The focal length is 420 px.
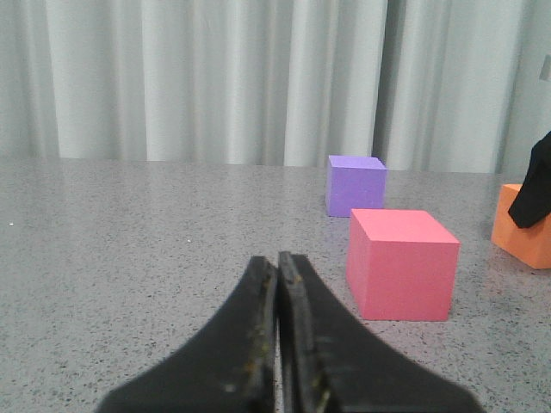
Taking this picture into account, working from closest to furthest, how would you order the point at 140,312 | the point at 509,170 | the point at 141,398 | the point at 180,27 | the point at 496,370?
the point at 141,398
the point at 496,370
the point at 140,312
the point at 180,27
the point at 509,170

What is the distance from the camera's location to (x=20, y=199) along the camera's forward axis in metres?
0.50

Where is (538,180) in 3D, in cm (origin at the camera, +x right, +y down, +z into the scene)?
(22.4, -0.6, 36.3)

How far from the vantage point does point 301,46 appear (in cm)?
65.8

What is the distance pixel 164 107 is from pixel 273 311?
25.12 inches

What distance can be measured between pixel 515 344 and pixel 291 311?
0.808 ft

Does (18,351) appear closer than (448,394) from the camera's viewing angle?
No

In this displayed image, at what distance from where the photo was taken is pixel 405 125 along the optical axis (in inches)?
27.44

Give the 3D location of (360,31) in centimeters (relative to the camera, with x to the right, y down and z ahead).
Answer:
(13.1, -24.4, 66.3)

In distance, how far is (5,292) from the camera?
0.31m

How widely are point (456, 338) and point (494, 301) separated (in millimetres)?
67

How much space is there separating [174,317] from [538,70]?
0.70 metres

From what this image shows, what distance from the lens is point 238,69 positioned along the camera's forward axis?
0.67 metres

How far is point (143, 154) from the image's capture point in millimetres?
734

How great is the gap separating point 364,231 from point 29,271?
267 millimetres

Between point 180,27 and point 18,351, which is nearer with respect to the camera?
point 18,351

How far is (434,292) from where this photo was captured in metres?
0.29

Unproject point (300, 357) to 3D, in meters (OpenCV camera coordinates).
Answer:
(0.005, 0.033, 0.081)

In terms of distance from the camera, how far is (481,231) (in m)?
0.46

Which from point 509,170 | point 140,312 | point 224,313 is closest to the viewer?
point 224,313

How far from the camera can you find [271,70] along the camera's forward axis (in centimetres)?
70.3

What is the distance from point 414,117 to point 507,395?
52.9 centimetres

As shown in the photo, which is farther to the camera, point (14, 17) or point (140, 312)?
point (14, 17)
